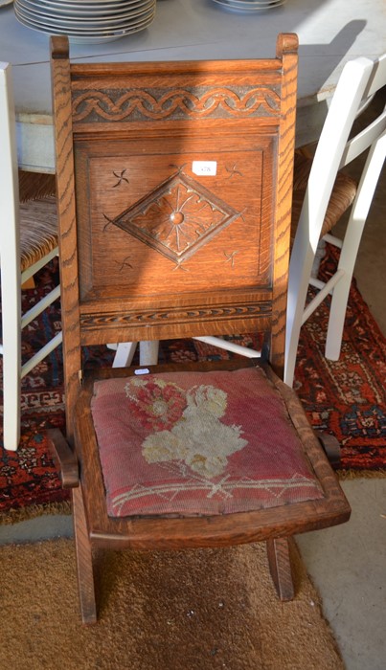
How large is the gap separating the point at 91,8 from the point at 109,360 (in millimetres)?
907

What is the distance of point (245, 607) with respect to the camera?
1.57 m

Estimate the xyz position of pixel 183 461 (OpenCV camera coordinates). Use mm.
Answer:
(-15, 194, 1244)

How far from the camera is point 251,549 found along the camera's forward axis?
1.68 metres

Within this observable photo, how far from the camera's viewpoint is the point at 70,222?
4.35 feet

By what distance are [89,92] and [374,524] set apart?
1095mm

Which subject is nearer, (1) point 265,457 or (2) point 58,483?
(1) point 265,457

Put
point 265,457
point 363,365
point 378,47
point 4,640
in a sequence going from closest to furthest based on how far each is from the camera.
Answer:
point 265,457 < point 4,640 < point 378,47 < point 363,365

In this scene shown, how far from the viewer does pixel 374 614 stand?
1.59 metres

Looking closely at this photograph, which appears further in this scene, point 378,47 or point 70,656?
point 378,47

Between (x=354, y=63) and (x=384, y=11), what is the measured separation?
576 millimetres

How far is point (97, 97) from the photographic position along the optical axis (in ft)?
4.19

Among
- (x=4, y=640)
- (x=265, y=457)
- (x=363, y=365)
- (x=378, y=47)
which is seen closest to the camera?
(x=265, y=457)

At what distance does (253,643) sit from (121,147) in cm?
92

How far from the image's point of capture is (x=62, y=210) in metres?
1.32

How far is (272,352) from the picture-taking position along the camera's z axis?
4.90 ft

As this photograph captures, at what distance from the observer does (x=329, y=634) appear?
5.03ft

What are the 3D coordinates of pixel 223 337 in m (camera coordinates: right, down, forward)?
(0.09, 0.01, 2.29)

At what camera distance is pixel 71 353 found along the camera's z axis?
1414 millimetres

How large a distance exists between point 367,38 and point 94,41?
0.61 m

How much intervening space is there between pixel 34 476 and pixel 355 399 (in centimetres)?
83

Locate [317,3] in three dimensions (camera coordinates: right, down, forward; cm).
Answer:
(31, -82, 202)

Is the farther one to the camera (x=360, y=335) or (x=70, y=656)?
(x=360, y=335)
